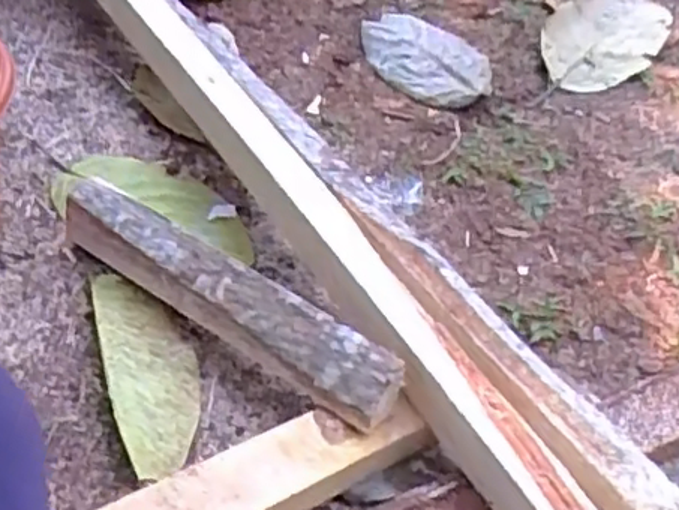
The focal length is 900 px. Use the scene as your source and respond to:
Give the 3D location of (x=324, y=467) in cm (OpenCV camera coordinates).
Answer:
(-1.1, 15.5, 65.4)

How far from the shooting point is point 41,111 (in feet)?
3.264

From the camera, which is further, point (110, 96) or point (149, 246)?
point (110, 96)

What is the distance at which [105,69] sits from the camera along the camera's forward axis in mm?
1041

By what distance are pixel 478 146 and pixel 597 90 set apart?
0.198 m

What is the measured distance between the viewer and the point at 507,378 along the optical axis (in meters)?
0.700

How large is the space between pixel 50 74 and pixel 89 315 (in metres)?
0.390

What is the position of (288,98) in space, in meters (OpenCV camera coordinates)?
(-0.059, -0.180, 1.028)

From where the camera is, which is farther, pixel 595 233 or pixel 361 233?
pixel 595 233

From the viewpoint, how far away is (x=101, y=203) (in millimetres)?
811

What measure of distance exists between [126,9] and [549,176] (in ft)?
1.667

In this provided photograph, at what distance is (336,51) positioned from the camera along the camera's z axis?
42.79 inches

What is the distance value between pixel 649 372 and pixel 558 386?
136 millimetres

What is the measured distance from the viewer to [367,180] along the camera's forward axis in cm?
92.6

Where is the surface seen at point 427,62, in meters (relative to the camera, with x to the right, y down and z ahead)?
(0.104, -0.228, 1.064)

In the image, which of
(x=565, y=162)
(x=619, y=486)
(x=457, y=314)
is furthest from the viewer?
(x=565, y=162)

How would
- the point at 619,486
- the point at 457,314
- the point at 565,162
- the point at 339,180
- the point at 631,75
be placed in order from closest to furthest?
the point at 619,486 → the point at 457,314 → the point at 339,180 → the point at 565,162 → the point at 631,75

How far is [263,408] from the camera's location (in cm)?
74.2

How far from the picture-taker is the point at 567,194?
937 mm

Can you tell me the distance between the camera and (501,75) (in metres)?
1.060

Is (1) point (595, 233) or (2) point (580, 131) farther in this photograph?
(2) point (580, 131)

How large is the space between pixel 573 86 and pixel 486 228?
0.912 feet

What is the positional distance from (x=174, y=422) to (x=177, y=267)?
137 mm
